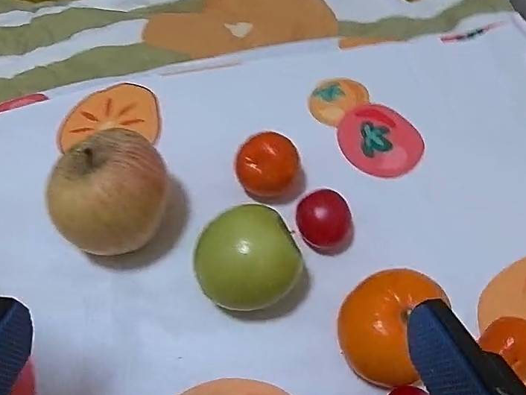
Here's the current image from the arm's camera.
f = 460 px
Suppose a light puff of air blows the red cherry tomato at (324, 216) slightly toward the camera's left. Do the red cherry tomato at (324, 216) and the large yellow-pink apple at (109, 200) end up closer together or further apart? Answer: closer together
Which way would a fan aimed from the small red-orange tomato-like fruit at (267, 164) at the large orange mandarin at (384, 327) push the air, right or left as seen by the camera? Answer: right
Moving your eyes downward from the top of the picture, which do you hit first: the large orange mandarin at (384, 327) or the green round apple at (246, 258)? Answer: the green round apple
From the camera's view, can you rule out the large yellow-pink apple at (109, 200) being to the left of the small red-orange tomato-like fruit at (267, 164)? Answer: no
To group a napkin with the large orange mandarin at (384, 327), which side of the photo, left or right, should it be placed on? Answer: right
